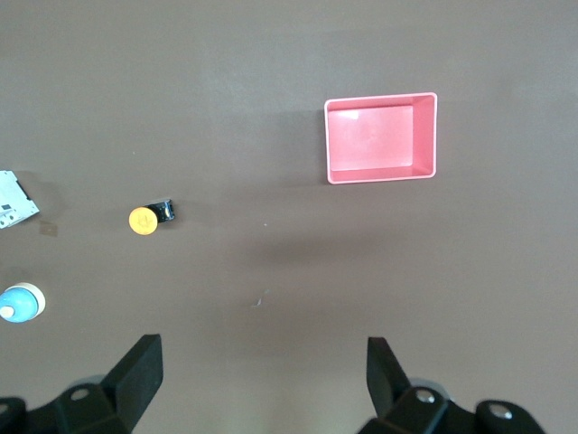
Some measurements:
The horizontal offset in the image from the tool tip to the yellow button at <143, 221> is 189 millimeters to the left.
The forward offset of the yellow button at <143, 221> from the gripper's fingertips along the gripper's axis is 320 millimeters.
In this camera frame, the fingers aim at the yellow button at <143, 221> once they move up.
